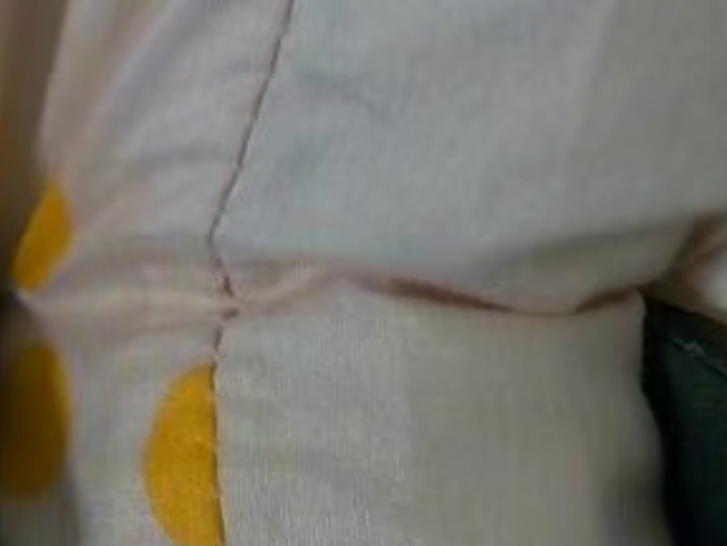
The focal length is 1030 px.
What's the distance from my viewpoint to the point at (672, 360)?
9.3 centimetres.

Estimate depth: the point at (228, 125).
8.0 centimetres.

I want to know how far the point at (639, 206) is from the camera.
8.5 centimetres.

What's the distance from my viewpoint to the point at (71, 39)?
8.7 centimetres.

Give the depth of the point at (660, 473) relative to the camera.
9.5 centimetres.

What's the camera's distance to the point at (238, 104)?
8.0 centimetres.

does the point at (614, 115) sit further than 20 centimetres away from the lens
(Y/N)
N.

